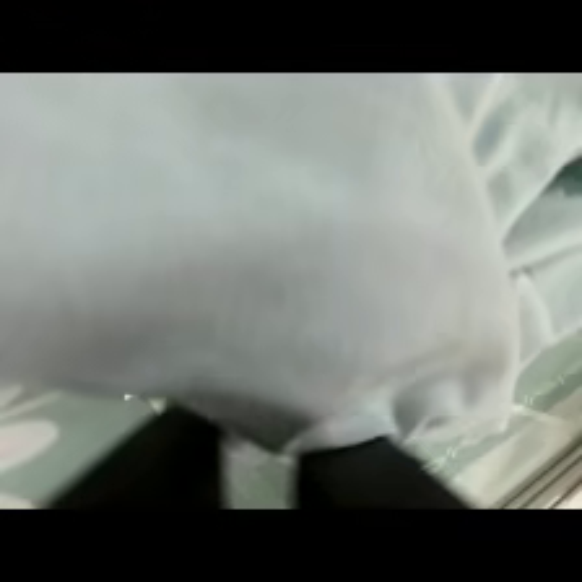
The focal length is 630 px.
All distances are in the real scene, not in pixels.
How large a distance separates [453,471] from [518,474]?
0.08 m

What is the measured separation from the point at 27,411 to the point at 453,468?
0.23m

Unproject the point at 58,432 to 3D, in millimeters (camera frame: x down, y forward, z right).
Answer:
(35, 165, -56)

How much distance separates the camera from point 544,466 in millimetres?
401

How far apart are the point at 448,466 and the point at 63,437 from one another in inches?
8.34

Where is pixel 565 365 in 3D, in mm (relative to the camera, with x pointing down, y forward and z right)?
(38, 368, 173)

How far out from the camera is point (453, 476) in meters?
0.32

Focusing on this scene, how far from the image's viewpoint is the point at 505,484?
370 mm

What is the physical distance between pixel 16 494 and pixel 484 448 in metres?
0.25

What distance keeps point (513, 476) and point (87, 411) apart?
293 millimetres

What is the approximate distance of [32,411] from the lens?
158 mm

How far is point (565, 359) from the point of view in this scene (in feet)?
1.20

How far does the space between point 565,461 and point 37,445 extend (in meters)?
0.37

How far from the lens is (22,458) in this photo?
6.31 inches

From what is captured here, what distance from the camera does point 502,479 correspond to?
14.35 inches

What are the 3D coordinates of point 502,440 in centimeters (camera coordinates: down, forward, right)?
(7.7, 34.6, 12.8)

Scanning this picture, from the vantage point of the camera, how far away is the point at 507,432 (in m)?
0.35

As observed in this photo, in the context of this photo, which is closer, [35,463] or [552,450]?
[35,463]

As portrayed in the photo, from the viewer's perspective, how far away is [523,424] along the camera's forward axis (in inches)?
14.07
